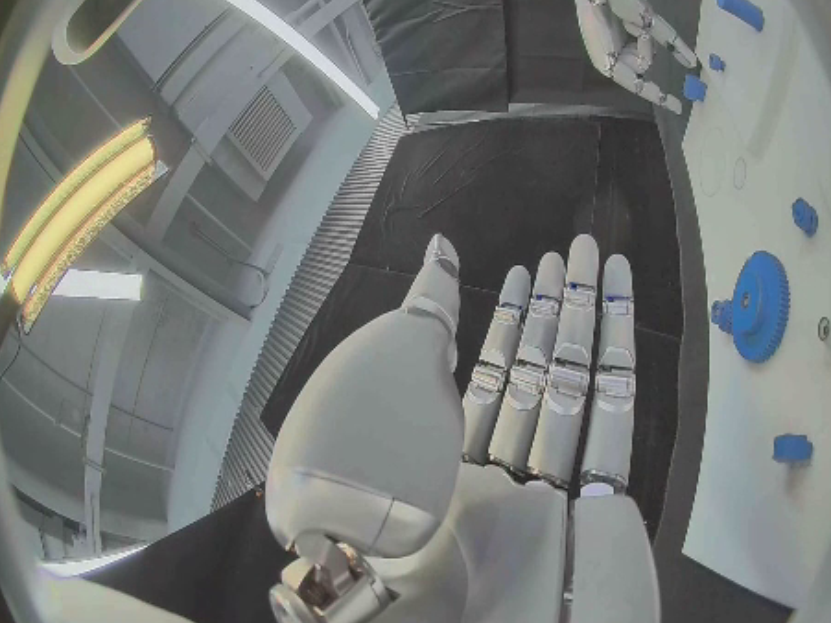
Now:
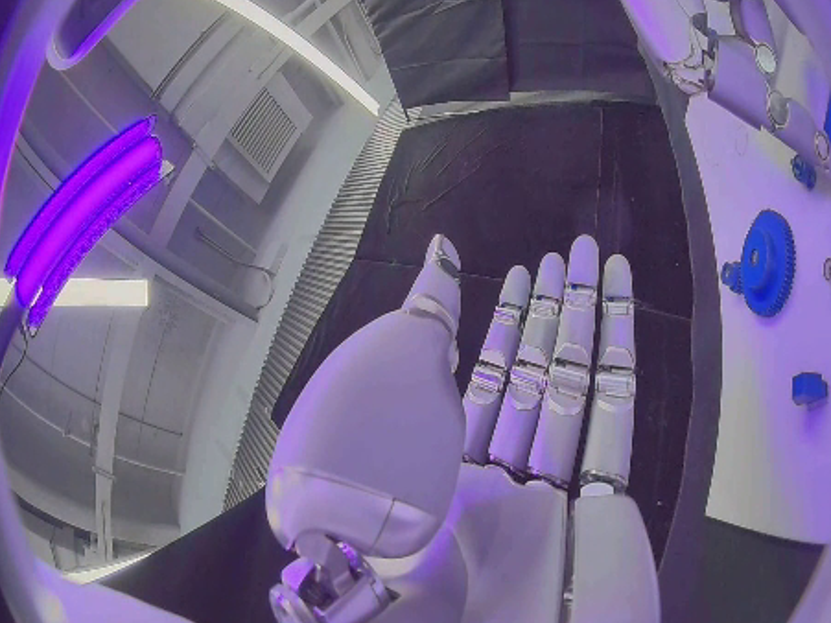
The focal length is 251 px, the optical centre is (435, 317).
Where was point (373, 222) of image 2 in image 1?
[369, 226]
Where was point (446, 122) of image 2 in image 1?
[445, 130]
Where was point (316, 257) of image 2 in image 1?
[310, 258]
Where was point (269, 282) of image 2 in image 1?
[264, 282]
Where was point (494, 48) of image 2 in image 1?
[495, 59]
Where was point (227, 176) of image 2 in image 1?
[225, 172]
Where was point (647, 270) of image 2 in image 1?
[642, 284]
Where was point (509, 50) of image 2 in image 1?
[510, 61]
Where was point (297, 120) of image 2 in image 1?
[297, 120]
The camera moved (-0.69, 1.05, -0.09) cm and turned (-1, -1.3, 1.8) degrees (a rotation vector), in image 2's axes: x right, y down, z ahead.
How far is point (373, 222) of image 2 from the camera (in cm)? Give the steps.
Same point in image 1: (369, 226)
Lens distortion: too large to triangulate
Estimated depth ≈ 128.9 cm
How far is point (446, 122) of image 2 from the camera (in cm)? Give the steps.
Same point in image 1: (445, 130)
Lens distortion: too large to triangulate
Estimated depth ≈ 125.3 cm
